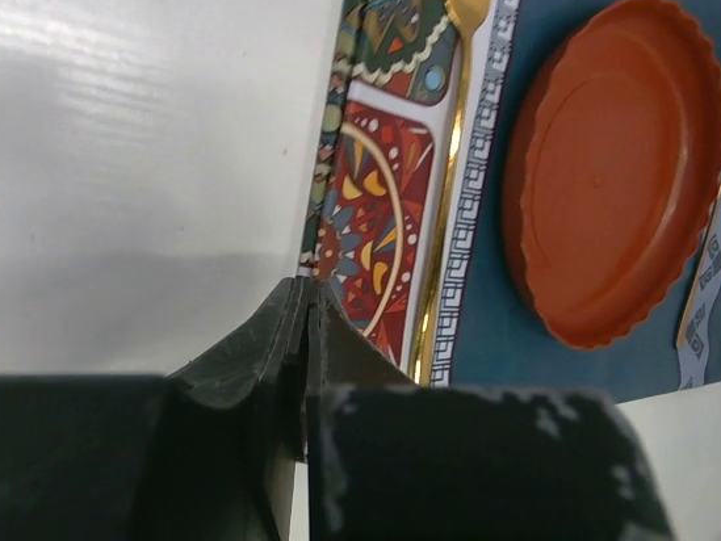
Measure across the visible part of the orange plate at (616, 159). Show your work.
Physical size ≈ 17.2 cm
Opposite edges: (557, 337), (669, 2)
Size in the image = √((669 - 557)² + (337 - 2)²) = 353 px
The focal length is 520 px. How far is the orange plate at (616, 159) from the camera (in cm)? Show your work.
Distance from the camera = focal length · physical size / size in the image = 520 · 17.2 / 353 = 25.3 cm
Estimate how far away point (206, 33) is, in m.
0.15
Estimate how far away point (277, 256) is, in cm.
18.3
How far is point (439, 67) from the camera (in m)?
0.20
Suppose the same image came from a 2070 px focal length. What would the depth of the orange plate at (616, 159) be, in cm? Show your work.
Distance from the camera = focal length · physical size / size in the image = 2070 · 17.2 / 353 = 100.9 cm
